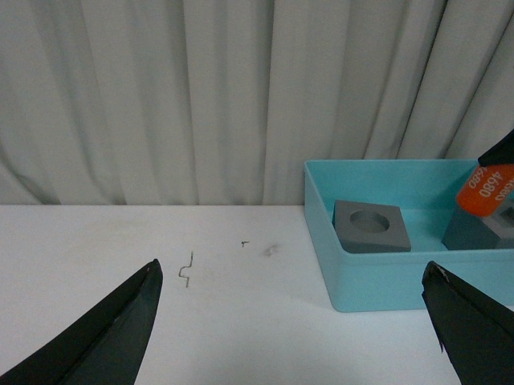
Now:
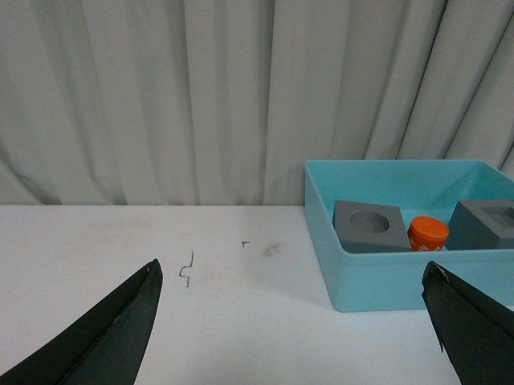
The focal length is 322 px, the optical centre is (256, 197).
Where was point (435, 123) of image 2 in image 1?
[435, 122]
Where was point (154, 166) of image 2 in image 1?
[153, 166]
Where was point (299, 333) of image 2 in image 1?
[299, 333]
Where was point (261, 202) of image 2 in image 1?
[260, 202]
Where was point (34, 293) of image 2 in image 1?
[32, 294]
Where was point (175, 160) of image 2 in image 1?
[174, 160]
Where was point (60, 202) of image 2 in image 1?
[59, 202]
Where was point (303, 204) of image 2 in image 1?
[302, 204]
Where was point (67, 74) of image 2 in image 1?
[66, 73]
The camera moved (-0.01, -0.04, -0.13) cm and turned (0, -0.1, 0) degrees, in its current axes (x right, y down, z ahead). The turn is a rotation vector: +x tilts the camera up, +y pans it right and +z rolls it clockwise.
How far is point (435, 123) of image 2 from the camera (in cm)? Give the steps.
Same point in image 1: (435, 122)
Lens distortion: small
Without the rotation = (435, 122) rotated by (0, 0.1, 0) degrees = (436, 122)
Parallax in x = 436 - 435 = 1 px, too small to triangulate
Depth by eye ≈ 51.2 cm
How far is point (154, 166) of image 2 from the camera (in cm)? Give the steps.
Same point in image 1: (153, 166)
Lens distortion: small
Without the rotation = (153, 166) rotated by (0, 0.1, 0) degrees = (154, 166)
Parallax in x = 154 - 154 = 0 px, too small to triangulate
Depth by eye ≈ 54.4 cm
